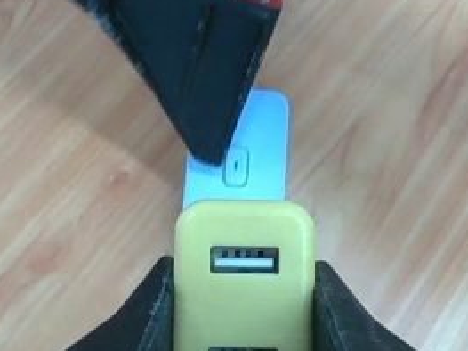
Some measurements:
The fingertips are 16.9 centimeters off the table.
